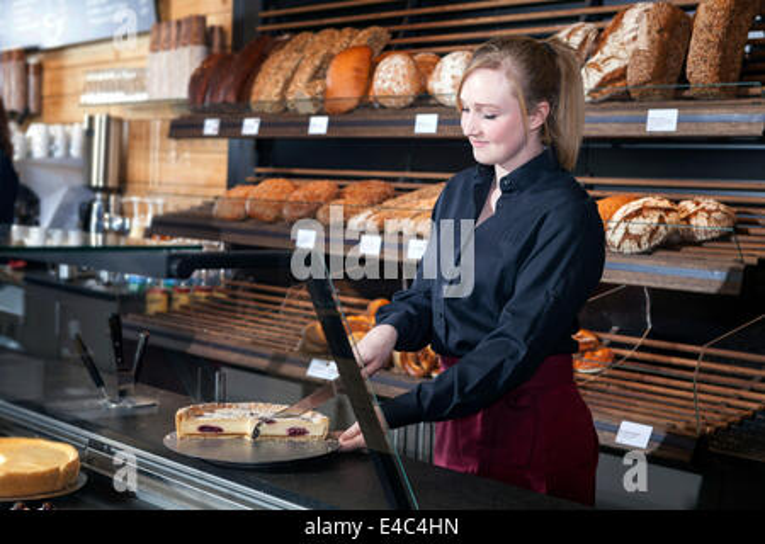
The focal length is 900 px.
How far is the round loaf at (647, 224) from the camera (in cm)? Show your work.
Edges: (606, 224), (678, 224)
Physical span across the view ~ 18.0 cm
Apparent span = 678 - 606 = 72 px
Depth = focal length * physical span / apparent span = 900 * 18.0 / 72 = 225.0 cm
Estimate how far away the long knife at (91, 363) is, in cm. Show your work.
Edges: (75, 334), (108, 399)
Physical span across the view ~ 12.6 cm
Apparent span = sqrt((108 - 75)**2 + (399 - 334)**2) = 73 px
Depth = focal length * physical span / apparent span = 900 * 12.6 / 73 = 155.3 cm
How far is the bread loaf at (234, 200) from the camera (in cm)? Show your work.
Edges: (213, 215), (255, 185)
Physical span across the view ~ 18.7 cm
Apparent span = sqrt((255 - 213)**2 + (215 - 185)**2) = 52 px
Depth = focal length * physical span / apparent span = 900 * 18.7 / 52 = 323.7 cm
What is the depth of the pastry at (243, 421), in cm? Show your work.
Edges: (174, 419), (330, 421)
Physical span across the view ~ 21.3 cm
Apparent span = sqrt((330 - 174)**2 + (421 - 419)**2) = 156 px
Depth = focal length * physical span / apparent span = 900 * 21.3 / 156 = 122.9 cm
